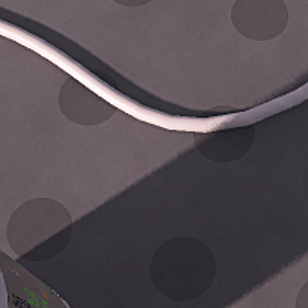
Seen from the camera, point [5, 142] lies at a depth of 0.32 metres.
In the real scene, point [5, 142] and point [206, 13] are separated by 0.10 metres, point to point.
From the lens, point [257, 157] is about 0.31 metres away.
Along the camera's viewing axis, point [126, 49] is 0.33 metres out.
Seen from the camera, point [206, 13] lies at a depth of 0.34 metres.
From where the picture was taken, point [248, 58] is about 0.33 metres away.
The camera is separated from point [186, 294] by 0.30 metres.
